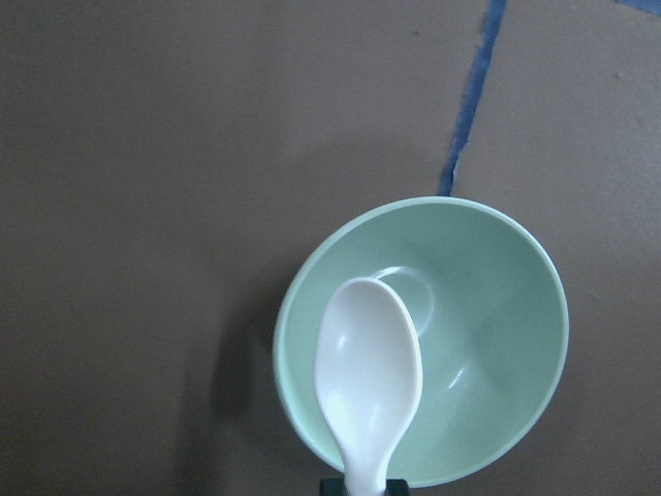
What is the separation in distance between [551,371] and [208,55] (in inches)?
8.84

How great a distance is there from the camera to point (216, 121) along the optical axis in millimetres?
242

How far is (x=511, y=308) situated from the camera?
240 mm

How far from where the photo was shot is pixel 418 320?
26.4 cm

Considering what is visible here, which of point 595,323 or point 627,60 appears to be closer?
point 627,60

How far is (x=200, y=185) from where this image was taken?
24.6 centimetres

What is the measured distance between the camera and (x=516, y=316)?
0.239 m

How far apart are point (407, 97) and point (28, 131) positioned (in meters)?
0.189

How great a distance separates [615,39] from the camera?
0.262 meters

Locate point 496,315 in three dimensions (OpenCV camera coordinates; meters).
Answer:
(0.085, 0.034, 0.249)

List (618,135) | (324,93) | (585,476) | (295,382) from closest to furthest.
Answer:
(295,382) → (324,93) → (618,135) → (585,476)

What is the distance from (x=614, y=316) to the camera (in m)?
0.289

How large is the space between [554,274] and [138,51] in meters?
0.221

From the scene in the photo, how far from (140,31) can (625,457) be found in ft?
1.227

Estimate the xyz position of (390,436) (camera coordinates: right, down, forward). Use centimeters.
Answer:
(1.8, 5.5, 14.3)

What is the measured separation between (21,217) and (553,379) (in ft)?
0.880

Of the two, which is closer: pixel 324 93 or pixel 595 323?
pixel 324 93

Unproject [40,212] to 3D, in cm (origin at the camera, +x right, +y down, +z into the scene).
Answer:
(-14.4, -1.9, 23.8)

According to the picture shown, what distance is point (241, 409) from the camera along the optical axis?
26.7 cm

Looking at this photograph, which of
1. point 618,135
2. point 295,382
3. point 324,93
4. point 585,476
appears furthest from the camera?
point 585,476

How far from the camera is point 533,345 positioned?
0.766 feet

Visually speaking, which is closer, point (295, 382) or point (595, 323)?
point (295, 382)

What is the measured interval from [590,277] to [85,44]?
29.8 centimetres
